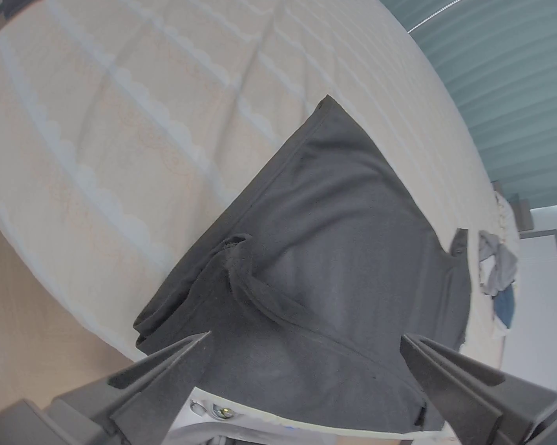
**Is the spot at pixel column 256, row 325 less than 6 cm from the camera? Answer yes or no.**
No.

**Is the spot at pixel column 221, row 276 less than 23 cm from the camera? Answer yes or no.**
Yes.

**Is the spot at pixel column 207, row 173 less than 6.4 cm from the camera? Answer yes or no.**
No.

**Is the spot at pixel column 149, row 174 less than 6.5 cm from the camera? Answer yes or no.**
No.

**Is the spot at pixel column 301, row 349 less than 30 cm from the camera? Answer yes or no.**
Yes.

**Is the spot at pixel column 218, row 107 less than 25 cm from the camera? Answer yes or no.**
Yes.

